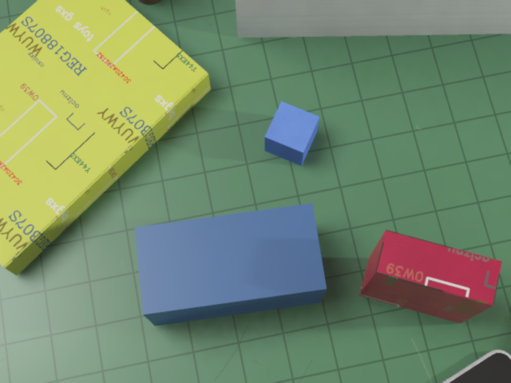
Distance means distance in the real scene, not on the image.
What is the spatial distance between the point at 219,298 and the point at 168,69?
0.586 feet

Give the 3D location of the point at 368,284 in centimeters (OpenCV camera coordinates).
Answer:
(7.3, 6.0, 51.6)

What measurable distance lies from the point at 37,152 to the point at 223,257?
0.16 metres

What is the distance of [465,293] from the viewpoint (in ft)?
1.56

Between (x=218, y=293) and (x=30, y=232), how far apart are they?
142 millimetres

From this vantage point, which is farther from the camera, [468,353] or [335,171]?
[335,171]

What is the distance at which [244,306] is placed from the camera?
1.732 ft

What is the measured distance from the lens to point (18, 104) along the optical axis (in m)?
0.57

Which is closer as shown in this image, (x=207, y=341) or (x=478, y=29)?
(x=207, y=341)

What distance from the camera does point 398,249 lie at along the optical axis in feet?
1.58

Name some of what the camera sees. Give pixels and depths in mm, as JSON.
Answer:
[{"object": "box", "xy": [430, 278], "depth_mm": 477}]

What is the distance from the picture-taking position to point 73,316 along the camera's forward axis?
0.56 metres

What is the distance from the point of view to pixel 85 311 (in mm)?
559

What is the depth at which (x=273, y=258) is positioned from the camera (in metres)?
0.51

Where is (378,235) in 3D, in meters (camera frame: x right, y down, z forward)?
(0.088, 0.032, 0.572)

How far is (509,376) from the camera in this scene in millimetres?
535
